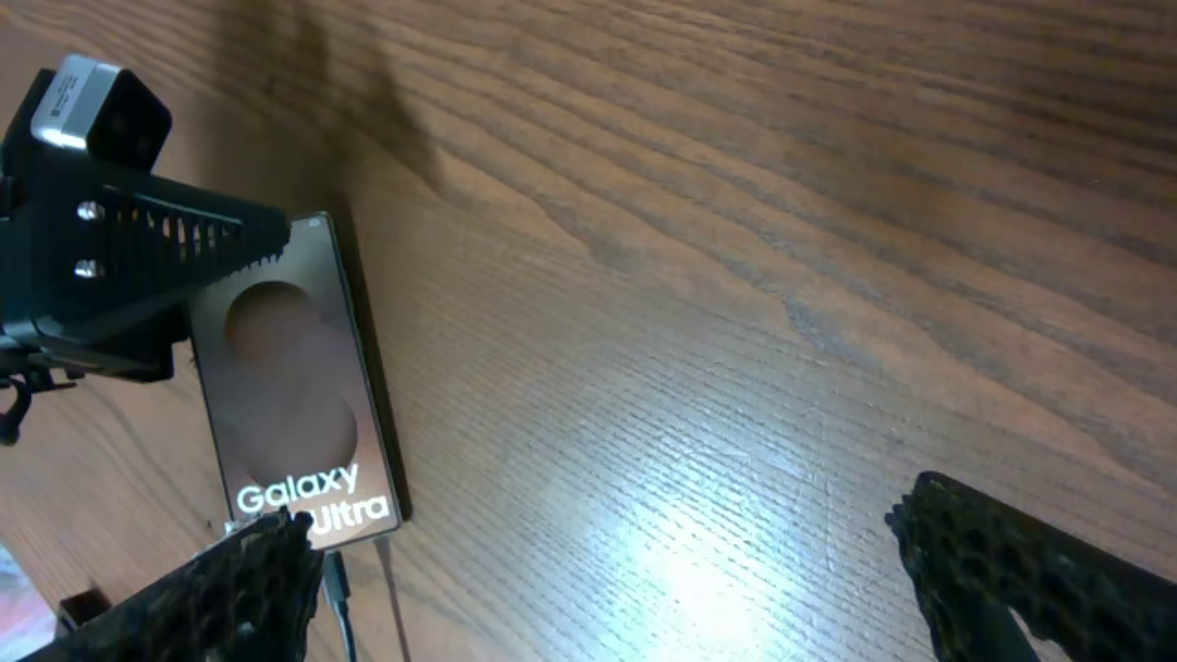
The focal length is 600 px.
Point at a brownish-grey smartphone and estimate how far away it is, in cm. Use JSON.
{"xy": [300, 434], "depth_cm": 28.7}
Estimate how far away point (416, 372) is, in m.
0.286
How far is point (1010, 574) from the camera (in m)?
0.070
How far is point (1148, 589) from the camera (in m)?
0.061
